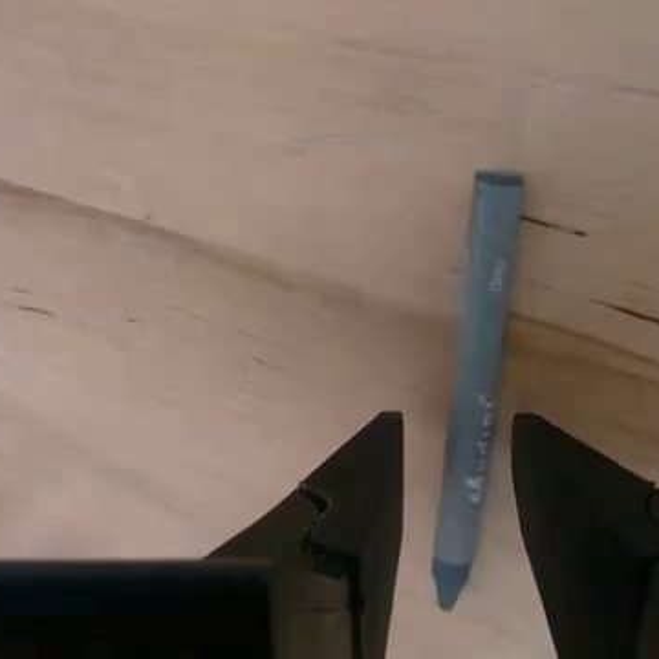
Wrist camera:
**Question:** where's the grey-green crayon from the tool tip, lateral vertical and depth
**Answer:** For the jaws to reach the grey-green crayon, they need to travel 0.1 centimetres to the right, 1.0 centimetres up and 0.0 centimetres back.

